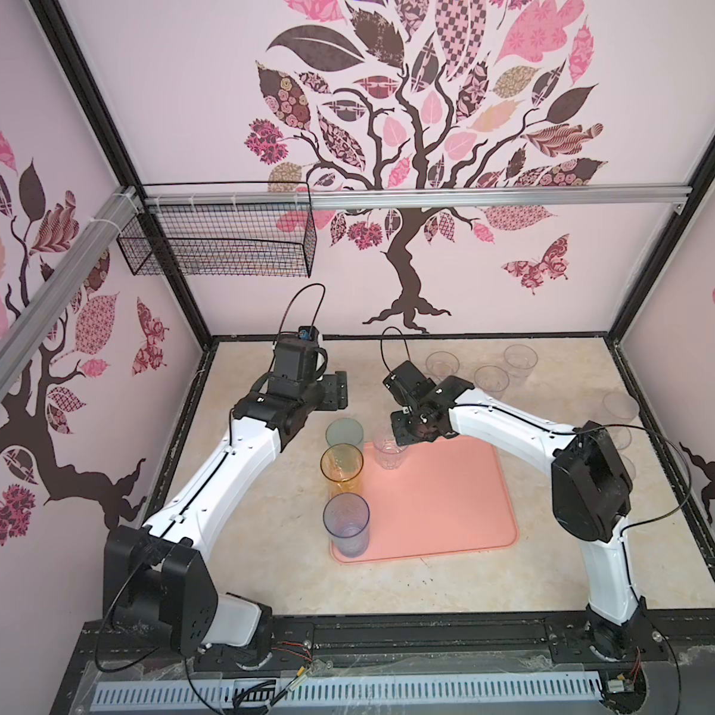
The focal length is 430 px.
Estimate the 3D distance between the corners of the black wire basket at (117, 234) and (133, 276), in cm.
8.2
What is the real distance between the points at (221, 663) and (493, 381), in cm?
81.1
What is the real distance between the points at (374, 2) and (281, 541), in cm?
97.5
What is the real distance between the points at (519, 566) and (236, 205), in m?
0.944
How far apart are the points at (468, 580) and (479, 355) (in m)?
0.587
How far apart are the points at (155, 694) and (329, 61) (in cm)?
111.4
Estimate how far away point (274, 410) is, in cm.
57.5
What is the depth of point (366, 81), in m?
0.782
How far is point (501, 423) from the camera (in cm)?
59.4
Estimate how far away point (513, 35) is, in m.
0.736
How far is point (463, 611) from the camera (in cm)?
79.9
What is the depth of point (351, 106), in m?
0.816
